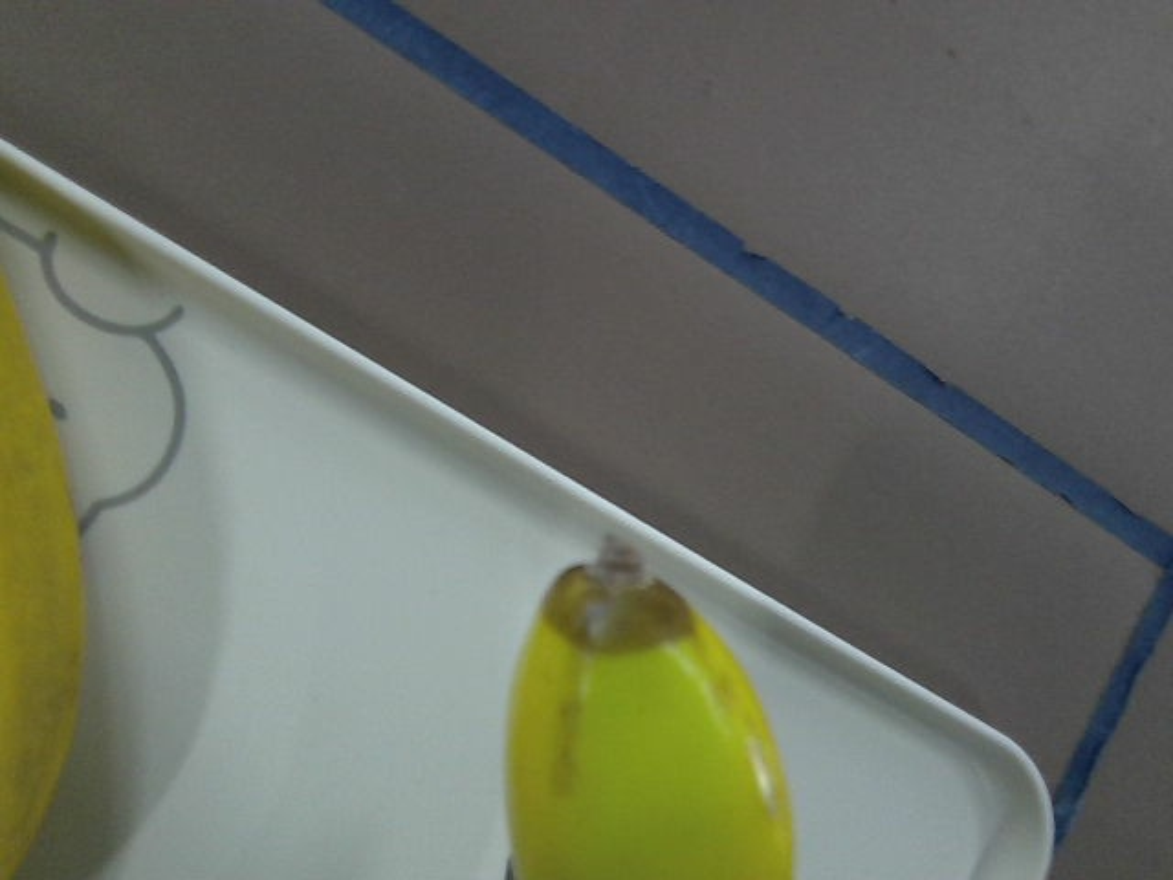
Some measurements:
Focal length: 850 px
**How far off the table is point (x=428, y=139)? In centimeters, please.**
0.0 cm

